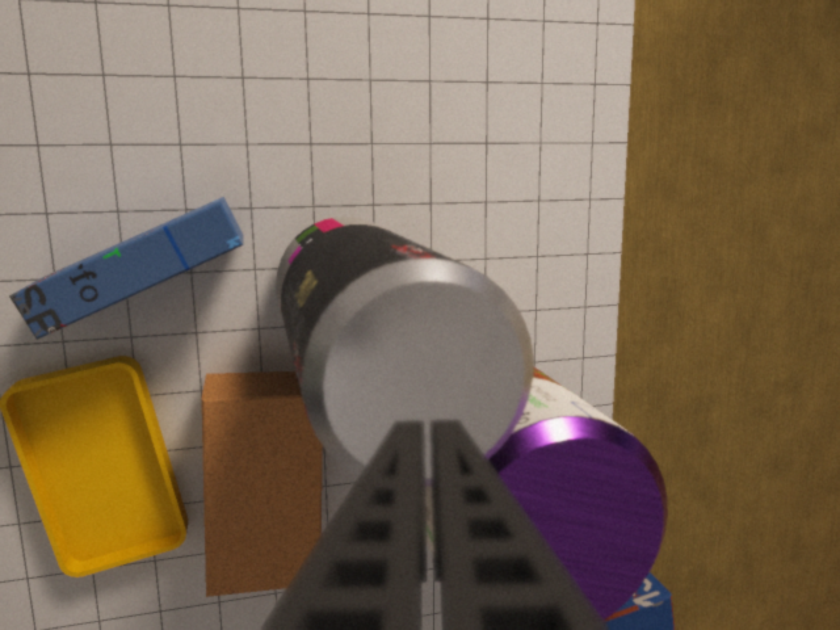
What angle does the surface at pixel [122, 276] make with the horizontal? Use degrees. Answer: 0°
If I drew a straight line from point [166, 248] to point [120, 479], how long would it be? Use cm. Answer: 10.5 cm
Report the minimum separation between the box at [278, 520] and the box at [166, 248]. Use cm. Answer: 4.3 cm
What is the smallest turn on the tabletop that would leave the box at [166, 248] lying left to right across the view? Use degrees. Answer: 23°
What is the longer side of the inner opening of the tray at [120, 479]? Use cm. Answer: 7.5 cm
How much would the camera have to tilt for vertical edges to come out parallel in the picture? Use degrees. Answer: 71°
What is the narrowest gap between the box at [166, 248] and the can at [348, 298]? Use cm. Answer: 1.6 cm
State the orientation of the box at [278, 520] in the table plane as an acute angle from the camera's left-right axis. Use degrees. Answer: 87°
